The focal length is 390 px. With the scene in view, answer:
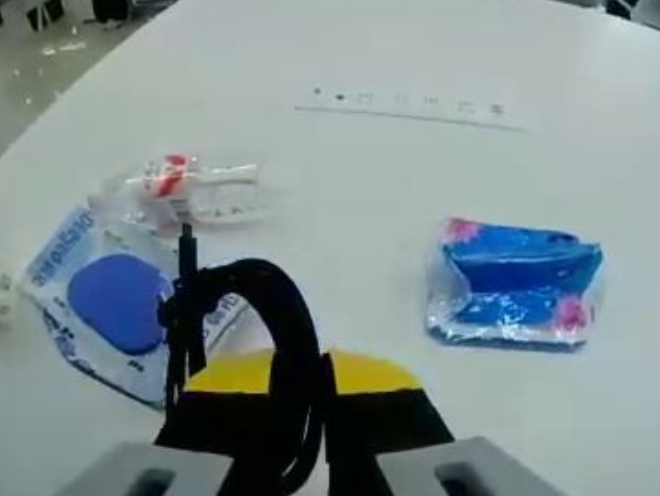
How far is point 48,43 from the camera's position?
2.838 metres

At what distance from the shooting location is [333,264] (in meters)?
0.310

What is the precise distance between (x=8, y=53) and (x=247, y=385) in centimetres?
510.9

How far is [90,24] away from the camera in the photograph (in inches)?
114.01

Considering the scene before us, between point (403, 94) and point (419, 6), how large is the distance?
360mm

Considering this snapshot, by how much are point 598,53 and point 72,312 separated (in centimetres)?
87.5

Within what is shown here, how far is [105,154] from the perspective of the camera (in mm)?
412

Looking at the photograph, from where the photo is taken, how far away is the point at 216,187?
1.088 ft

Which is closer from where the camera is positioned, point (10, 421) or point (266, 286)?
point (266, 286)

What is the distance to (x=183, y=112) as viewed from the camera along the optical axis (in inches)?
17.85

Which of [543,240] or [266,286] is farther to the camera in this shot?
[543,240]

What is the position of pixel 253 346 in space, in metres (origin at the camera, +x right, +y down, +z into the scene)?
(-0.054, 0.073, 0.270)

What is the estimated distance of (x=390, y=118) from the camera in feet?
1.381

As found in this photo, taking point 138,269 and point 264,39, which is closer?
point 138,269

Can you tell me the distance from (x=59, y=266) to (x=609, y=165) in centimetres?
59.2

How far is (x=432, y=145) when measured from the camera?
389 millimetres

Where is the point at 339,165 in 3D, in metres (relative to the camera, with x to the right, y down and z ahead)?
(0.009, -0.081, 0.378)

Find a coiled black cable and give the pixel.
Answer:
(267,341)
